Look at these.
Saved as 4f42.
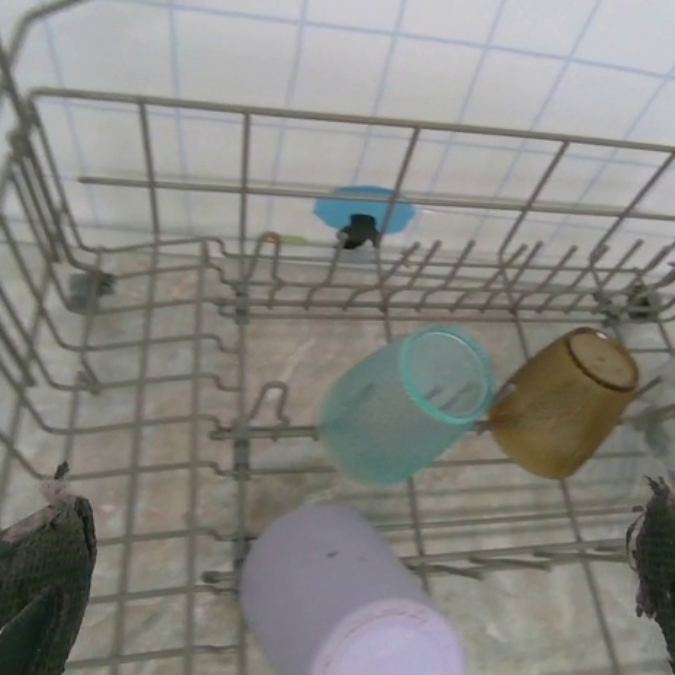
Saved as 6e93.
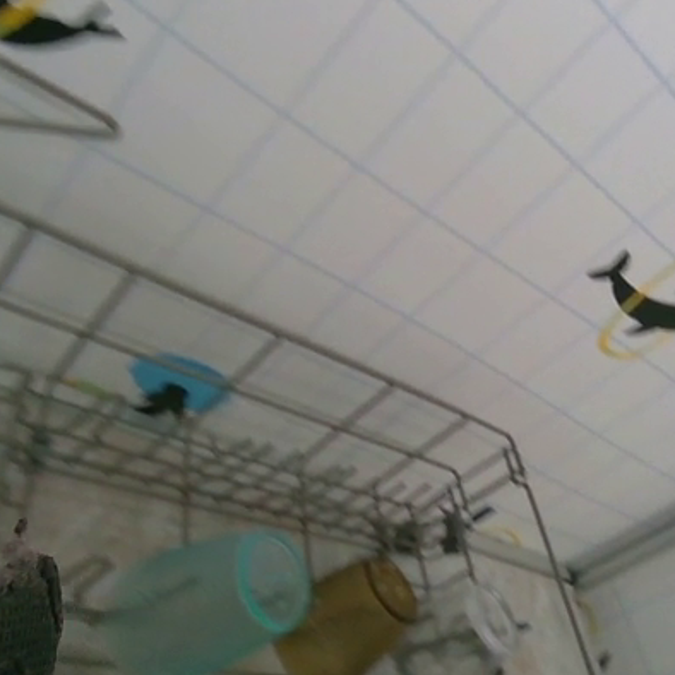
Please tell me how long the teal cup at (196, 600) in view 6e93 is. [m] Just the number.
0.122
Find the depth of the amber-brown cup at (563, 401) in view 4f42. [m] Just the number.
0.332
